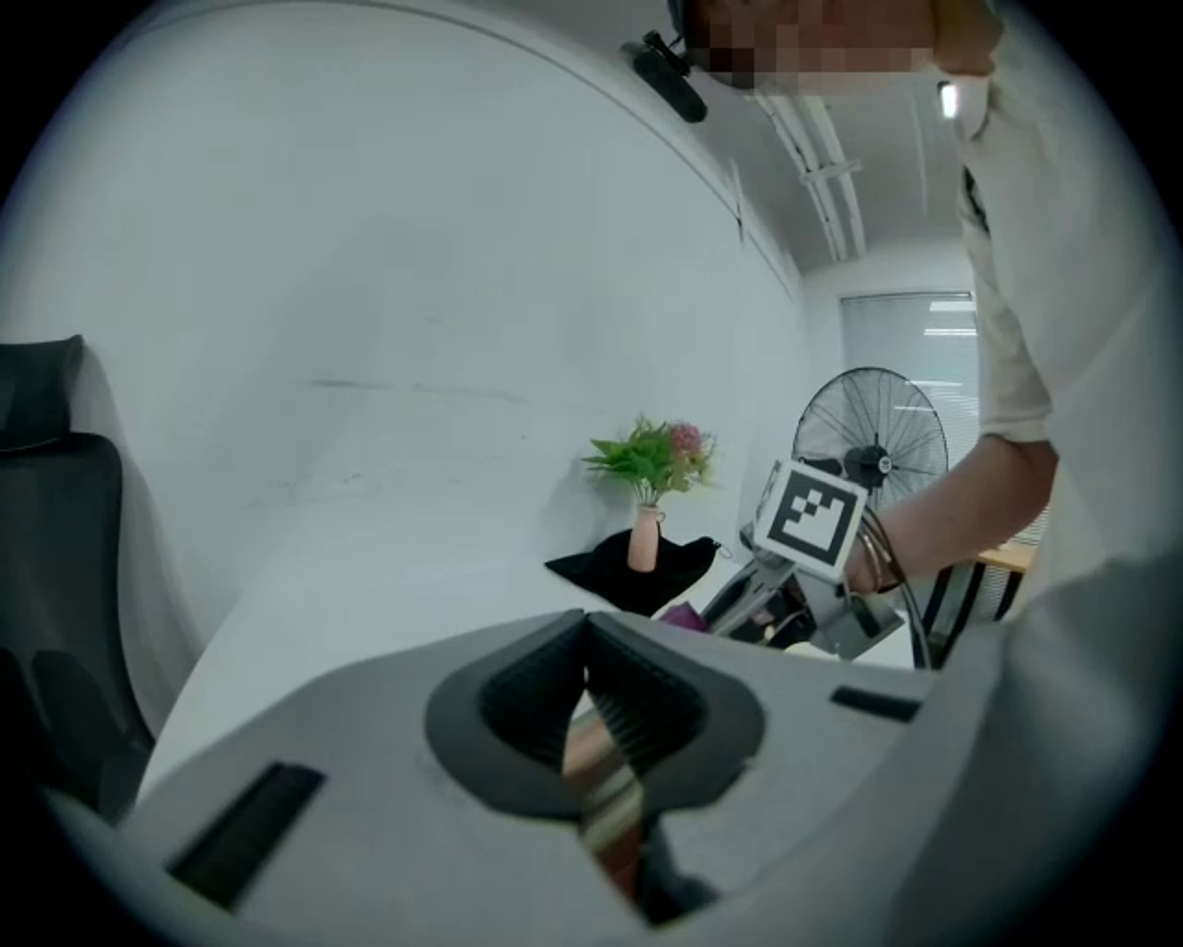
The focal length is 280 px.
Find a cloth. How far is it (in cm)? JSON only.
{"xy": [601, 570], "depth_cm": 49.4}
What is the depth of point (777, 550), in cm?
16.4
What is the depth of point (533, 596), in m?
0.42
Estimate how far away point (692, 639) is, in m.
0.08
